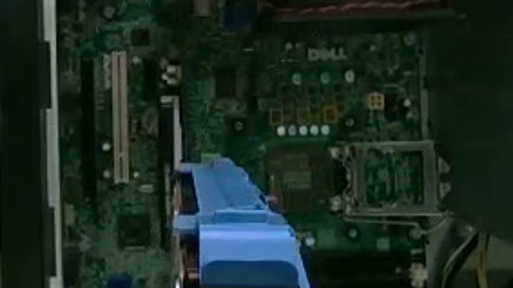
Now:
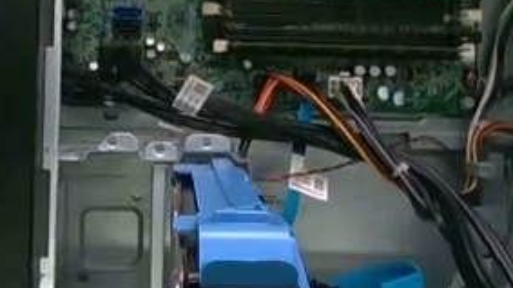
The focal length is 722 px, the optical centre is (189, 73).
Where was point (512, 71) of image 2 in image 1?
out of view
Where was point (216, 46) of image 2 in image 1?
out of view
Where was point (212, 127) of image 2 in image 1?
out of view
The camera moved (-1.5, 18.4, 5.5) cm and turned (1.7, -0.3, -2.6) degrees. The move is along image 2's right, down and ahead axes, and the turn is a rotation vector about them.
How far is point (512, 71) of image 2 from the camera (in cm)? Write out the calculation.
Same point in image 1: out of view, so can't triangulate
Depth ≈ 43.3 cm
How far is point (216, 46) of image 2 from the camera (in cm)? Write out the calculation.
Same point in image 1: out of view, so can't triangulate
Depth ≈ 39.6 cm
